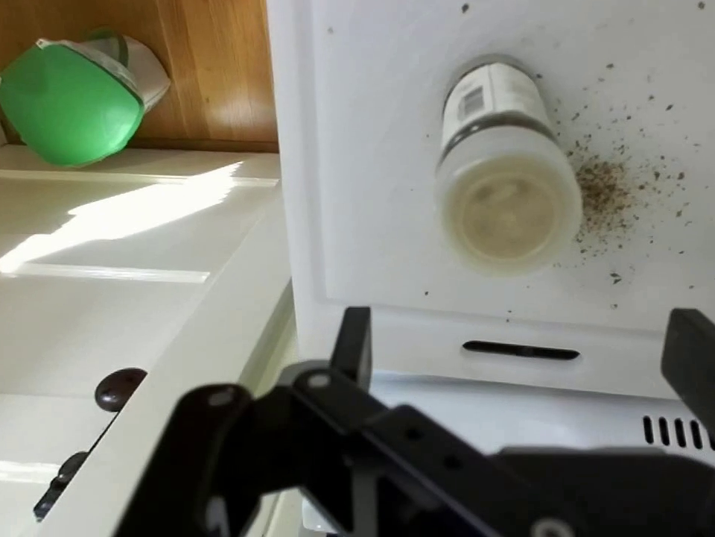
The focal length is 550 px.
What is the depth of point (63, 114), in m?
1.094
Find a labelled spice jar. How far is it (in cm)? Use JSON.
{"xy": [506, 183], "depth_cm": 15.9}
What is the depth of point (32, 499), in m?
0.560
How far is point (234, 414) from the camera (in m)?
0.102
